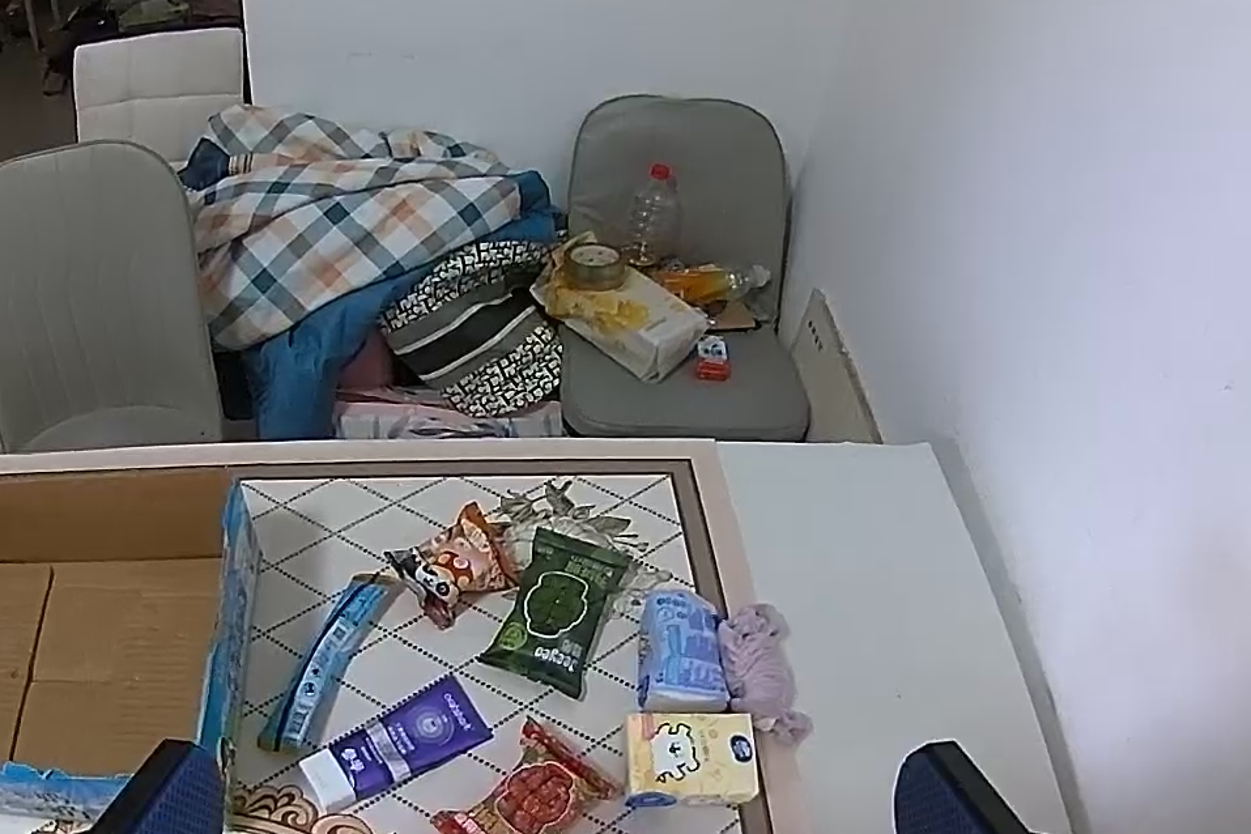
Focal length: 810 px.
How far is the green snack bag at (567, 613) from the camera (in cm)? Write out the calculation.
Physical span ≈ 7.0 cm
Endpoints: (517, 594), (599, 625)
Apparent span = √((599 - 517)² + (625 - 594)²) = 88 px
Depth = focal length · physical span / apparent span = 810 · 7.0 / 88 = 64.4 cm
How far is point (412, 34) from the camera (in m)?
1.127
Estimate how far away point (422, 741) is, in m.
0.570
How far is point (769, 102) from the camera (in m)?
1.218
